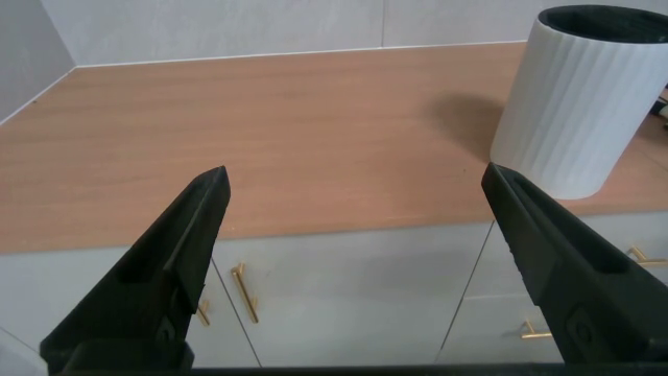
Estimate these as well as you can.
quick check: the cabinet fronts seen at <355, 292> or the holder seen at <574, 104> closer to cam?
The holder
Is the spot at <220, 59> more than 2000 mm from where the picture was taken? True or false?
False
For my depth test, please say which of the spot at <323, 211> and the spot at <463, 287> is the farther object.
The spot at <463, 287>
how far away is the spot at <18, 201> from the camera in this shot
About 468 mm
